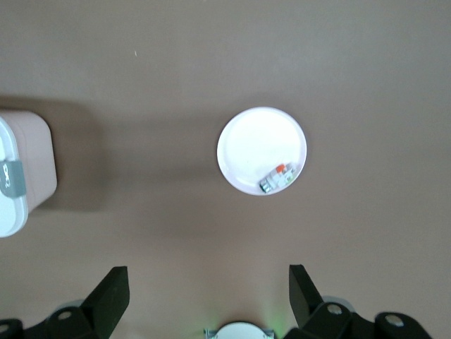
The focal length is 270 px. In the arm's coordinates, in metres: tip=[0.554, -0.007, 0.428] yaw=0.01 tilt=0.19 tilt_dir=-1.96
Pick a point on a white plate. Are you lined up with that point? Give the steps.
White plate: at (262, 139)
Going straight down, the gripper lands at: (234, 140)
Offset right in the picture ≈ 0.058 m
Offset up in the picture ≈ 0.001 m
Picture right, in the arm's axes = (cos(yaw), sin(yaw)) = (cos(0.01), sin(0.01)) = (1.000, 0.010)
Picture up, in the arm's axes = (-sin(yaw), cos(yaw)) = (-0.010, 1.000)
Move = offset right · picture right + offset up · picture up = 0.058 · (1.000, 0.010) + 0.001 · (-0.010, 1.000) = (0.058, 0.002) m
Goal = tip + move = (0.554, -0.007) + (0.058, 0.002) = (0.612, -0.005) m
Length of the move = √(0.058² + 0.002²) = 0.058 m
Lined up (within 0.02 m)? 0.058 ≥ 0.02, so no
